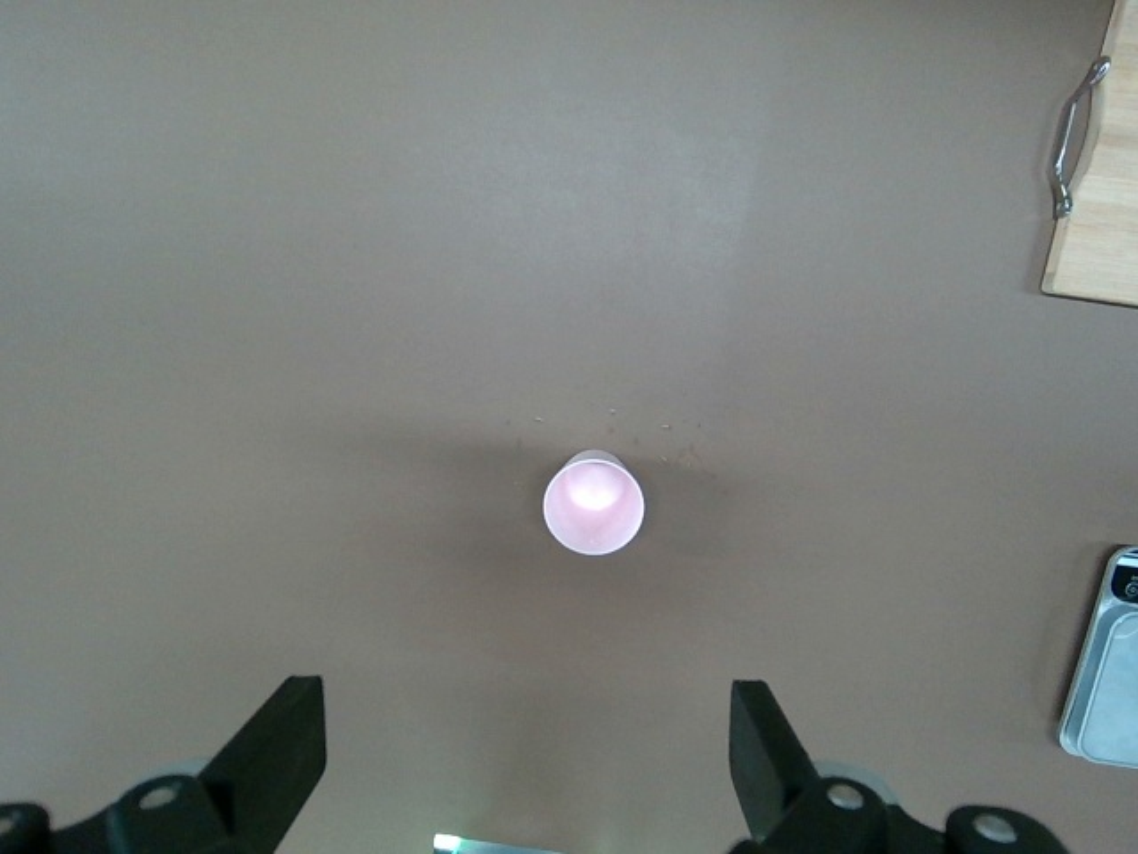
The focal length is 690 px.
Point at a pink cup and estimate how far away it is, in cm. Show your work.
Location: (593, 506)
Edge pixels: (558, 471), (629, 541)
Size in pixels = √((629 - 558)² + (541 - 471)²) = 100 px
Actual size ≈ 8.5 cm
Distance = focal length × actual size / size in pixels = 690 × 8.5 / 100 = 58.6 cm
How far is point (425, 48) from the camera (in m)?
0.55
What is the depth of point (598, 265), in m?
0.57
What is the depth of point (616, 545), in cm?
54.8
